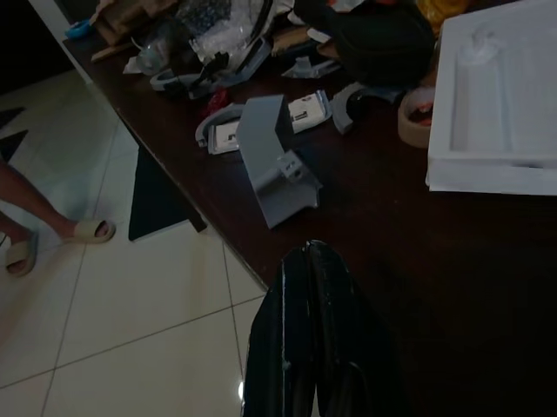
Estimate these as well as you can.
Does pixel x=365, y=87 lie farther from the camera than pixel x=366, y=221?

yes

Pixel x=198, y=46 — depth, in inches? No need to be exact. Write numbers in words.

sixteen inches

How far is pixel x=293, y=186 located from pixel x=365, y=87, in inches? No need to be exact. Write numbers in words.

five inches

Does pixel x=293, y=186 appear closer to the camera than pixel x=393, y=60 in this picture?

yes

Looking at this photo, what's the depth of pixel x=247, y=202, in inches? No need to be exact. Write numbers in words.

ten inches

